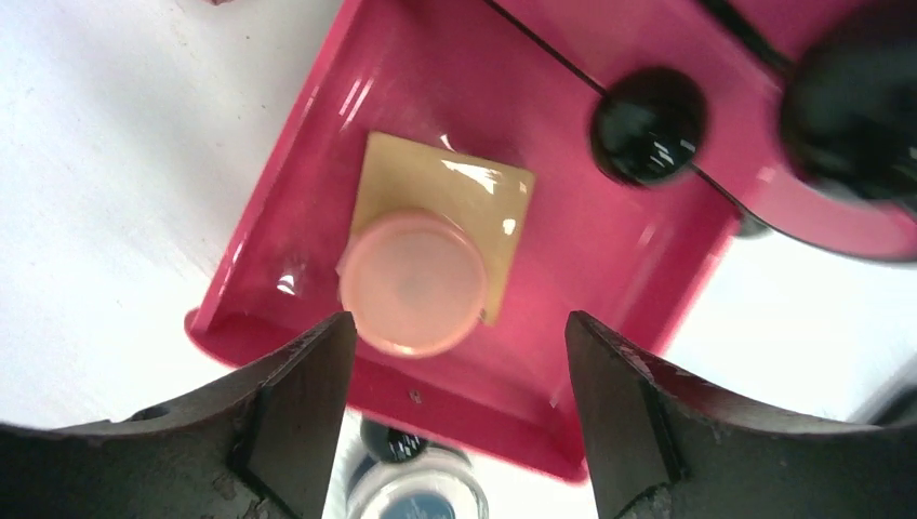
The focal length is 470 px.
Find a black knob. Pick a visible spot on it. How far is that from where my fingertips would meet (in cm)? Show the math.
Where the fingertips would meet: pixel (459, 319), depth: about 14.9 cm
Black knob: pixel (651, 112), depth: about 10.7 cm
Forward = object depth - fingertip depth = 10.7 - 14.9 = -4.2 cm
Right of the fingertips: about 4.5 cm
Down from the fingertips: about -5.3 cm
Distance = sqrt(forward^2 + right^2 + down^2) = sqrt((-4.2)^2 + 4.5^2 + (-5.3)^2) = 8.1 cm
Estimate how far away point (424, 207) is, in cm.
17.7
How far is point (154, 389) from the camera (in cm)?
18.7
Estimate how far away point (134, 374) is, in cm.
18.4
